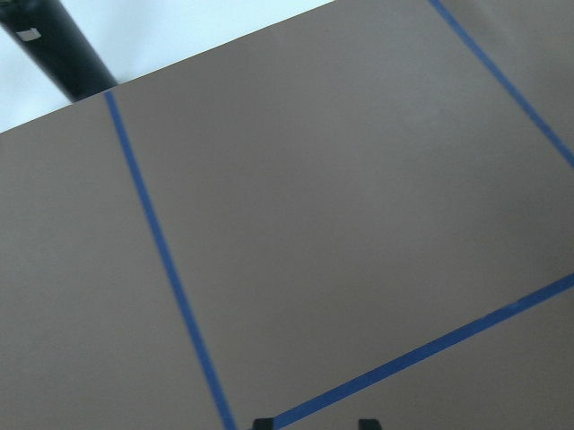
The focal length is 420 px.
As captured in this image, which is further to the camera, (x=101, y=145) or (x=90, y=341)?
(x=101, y=145)

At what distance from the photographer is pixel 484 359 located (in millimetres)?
346

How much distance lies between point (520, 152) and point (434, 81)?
117 millimetres

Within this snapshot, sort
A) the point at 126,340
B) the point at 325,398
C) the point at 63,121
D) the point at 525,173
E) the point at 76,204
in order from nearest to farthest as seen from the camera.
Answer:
the point at 325,398, the point at 126,340, the point at 525,173, the point at 76,204, the point at 63,121

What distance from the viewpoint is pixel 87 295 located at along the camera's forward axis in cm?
39.8

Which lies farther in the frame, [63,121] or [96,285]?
[63,121]

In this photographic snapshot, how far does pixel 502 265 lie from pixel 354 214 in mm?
139

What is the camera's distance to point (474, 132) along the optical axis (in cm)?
42.5

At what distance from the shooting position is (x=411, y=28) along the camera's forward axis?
0.482 m

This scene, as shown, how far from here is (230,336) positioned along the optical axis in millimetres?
372

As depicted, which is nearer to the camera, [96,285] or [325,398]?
[325,398]

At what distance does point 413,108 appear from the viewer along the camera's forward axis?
442 millimetres

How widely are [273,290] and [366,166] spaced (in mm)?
155

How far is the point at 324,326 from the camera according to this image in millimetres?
368

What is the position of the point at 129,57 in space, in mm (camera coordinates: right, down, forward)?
(-213, -215, 561)

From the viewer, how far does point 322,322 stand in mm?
369

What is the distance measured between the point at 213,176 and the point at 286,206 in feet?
0.275

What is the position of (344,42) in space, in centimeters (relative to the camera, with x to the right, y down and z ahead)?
(6.6, -20.3, 48.2)

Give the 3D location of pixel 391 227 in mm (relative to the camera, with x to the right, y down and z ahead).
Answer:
(99, 10, 395)

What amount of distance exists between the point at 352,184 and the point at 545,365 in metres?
0.225

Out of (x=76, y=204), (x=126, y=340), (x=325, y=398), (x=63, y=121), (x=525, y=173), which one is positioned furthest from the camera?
(x=63, y=121)

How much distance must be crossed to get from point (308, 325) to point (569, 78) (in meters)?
0.377

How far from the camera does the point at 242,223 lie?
41.1 centimetres
